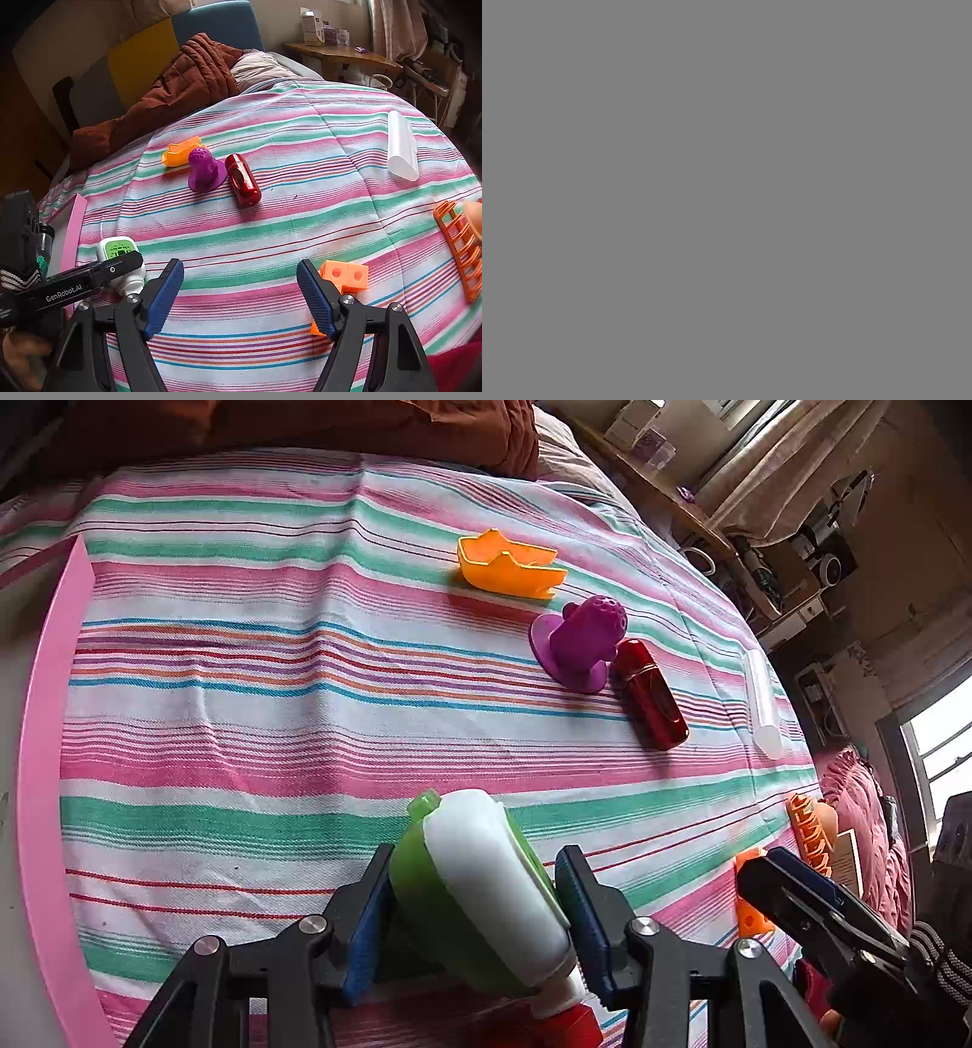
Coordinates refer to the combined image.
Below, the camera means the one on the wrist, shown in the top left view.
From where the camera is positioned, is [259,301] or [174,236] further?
[174,236]

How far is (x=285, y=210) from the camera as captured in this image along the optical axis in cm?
19.1

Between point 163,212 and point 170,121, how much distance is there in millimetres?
244

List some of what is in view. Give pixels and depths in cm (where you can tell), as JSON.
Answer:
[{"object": "striped bedcover", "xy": [301, 211], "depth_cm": 18.5}, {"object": "wooden shelf", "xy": [340, 54]}, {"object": "rumpled brown quilt", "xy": [184, 87], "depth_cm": 34.5}, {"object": "orange cubes", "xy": [347, 276], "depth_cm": 11.9}]

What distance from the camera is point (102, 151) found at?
0.345 meters

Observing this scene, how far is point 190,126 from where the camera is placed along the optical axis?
1.057 feet

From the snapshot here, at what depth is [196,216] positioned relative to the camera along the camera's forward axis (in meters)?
0.211

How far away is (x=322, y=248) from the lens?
0.157 metres

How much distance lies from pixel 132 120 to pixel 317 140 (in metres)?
0.379

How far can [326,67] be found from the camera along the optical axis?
1.762 feet

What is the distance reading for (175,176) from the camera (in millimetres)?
259

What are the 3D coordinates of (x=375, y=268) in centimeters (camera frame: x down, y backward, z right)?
(5.2, -13.0, 12.3)

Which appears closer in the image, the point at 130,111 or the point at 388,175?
the point at 388,175

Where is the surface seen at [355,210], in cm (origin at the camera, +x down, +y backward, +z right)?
(0.0, -16.7, 12.2)

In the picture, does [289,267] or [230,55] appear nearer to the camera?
[289,267]

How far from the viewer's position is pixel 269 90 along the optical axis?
342 mm

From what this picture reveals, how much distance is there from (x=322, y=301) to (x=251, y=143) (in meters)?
0.234

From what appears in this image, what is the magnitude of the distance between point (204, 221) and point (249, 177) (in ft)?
0.229
